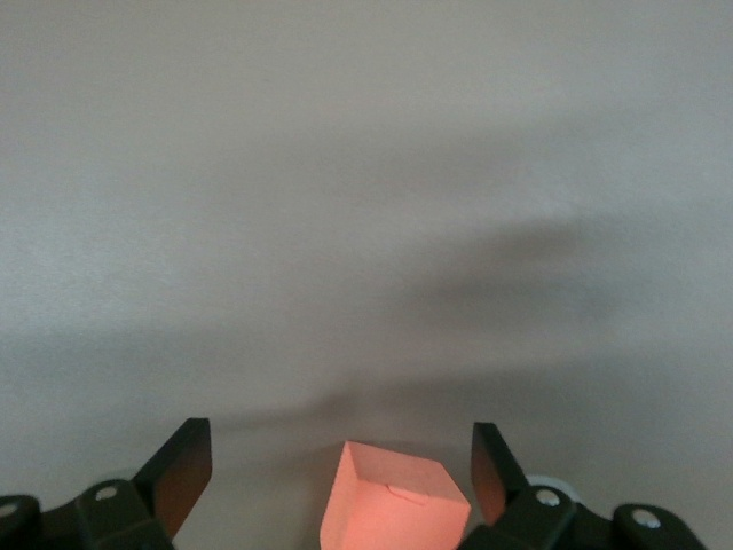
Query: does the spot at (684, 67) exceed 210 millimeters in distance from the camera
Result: Yes
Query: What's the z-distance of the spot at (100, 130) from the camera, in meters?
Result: 0.258 meters
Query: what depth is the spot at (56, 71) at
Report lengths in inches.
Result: 10.0 inches
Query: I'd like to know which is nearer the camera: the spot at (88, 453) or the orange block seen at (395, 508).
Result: The orange block seen at (395, 508)
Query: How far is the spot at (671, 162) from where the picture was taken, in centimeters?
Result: 30.3 centimeters
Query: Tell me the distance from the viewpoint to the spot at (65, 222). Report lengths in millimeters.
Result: 255 millimeters
